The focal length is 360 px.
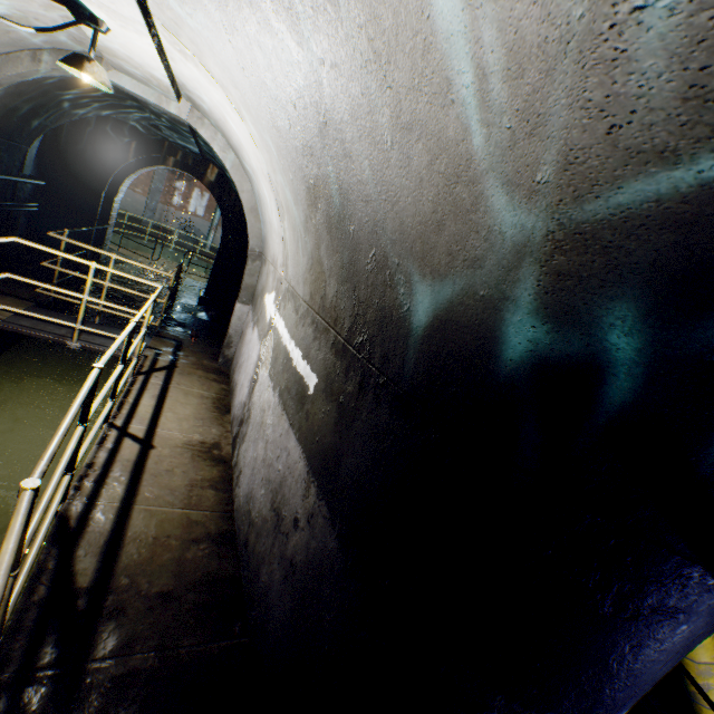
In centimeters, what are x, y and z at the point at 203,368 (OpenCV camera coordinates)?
(-272, 21, 634)

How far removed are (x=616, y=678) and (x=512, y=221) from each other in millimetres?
1853

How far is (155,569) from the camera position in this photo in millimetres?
2732

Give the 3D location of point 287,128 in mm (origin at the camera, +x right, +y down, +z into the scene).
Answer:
(-443, -1449, 2268)

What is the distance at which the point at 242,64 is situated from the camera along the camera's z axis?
7.57ft

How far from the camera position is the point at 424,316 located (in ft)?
4.83

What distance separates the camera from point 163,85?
4.48 metres

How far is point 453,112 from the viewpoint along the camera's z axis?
1.04 m

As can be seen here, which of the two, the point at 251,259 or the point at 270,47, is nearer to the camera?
the point at 270,47

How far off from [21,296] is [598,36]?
8.14 metres

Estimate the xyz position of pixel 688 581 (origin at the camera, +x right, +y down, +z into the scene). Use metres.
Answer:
(1.17, 0.79, 1.26)

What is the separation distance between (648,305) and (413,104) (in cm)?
91

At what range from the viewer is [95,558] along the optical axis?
263 centimetres

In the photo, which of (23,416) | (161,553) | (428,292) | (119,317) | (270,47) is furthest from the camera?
(119,317)

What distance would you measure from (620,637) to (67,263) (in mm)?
11257

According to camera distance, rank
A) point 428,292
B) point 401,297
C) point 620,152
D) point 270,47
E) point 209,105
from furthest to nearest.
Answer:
1. point 209,105
2. point 270,47
3. point 401,297
4. point 428,292
5. point 620,152

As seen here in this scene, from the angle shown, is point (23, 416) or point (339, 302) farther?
point (23, 416)

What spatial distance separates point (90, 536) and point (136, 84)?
5671mm

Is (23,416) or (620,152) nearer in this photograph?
(620,152)

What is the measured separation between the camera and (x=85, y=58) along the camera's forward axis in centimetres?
321

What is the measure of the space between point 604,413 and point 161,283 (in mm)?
16027

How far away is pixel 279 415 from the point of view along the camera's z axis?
3.12m

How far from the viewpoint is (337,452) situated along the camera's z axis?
211cm
